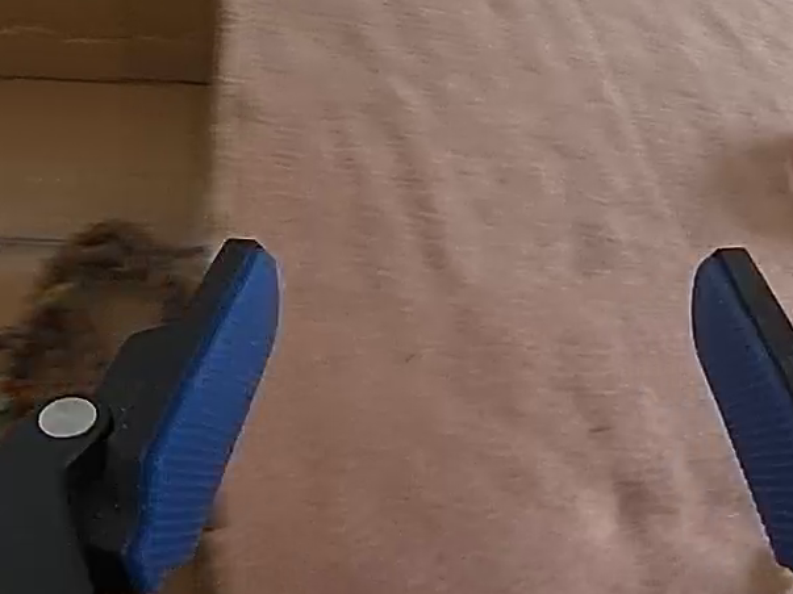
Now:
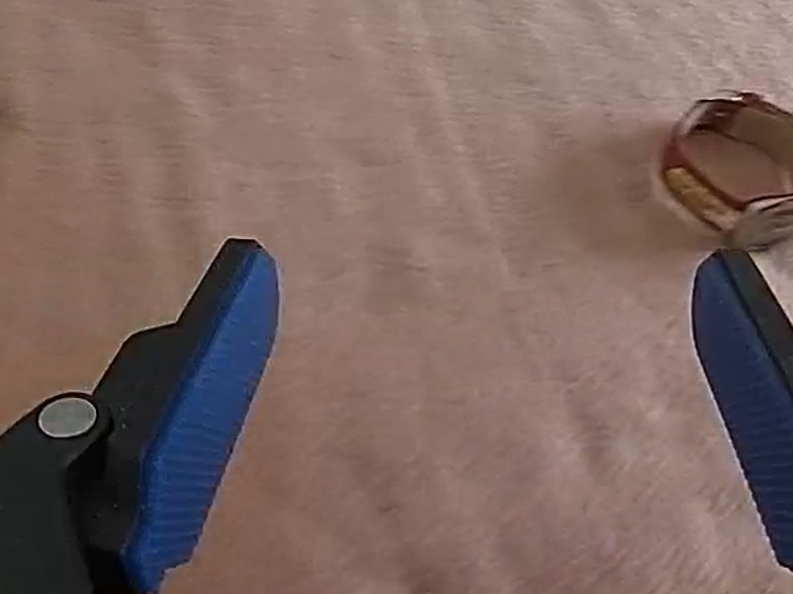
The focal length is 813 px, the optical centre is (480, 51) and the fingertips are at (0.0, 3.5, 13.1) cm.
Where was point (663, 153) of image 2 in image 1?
out of view
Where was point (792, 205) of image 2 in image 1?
out of view
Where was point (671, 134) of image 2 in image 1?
out of view
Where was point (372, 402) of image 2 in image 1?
[585, 345]
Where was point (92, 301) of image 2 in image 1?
[340, 266]
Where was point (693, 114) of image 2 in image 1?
out of view
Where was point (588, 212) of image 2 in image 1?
[742, 199]
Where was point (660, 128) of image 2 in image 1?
out of view
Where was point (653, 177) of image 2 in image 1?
[790, 174]
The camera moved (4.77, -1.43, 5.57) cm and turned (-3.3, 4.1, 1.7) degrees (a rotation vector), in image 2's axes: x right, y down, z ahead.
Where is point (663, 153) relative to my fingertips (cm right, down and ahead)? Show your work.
Match in image 1: out of view, so can't triangulate
Depth by eye ≈ 27.3 cm
Right of the camera ≈ 6.3 cm
Down from the camera ≈ 3.5 cm
From the fingertips = (right, down, depth) − fingertips = (6.3, 3.5, 27.3) − (0.0, 3.5, 13.1) = (6.3, 0.0, 14.2) cm
Between the fingers? no
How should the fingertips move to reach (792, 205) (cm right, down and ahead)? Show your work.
Match in image 1: out of view, so can't triangulate
Depth by eye ≈ 25.2 cm
Right of the camera ≈ 10.4 cm
Down from the camera ≈ 5.1 cm
From the fingertips = (right, down, depth) − fingertips = (10.4, 5.1, 25.2) − (0.0, 3.5, 13.1) = (10.4, 1.6, 12.1) cm
Between the fingers? no
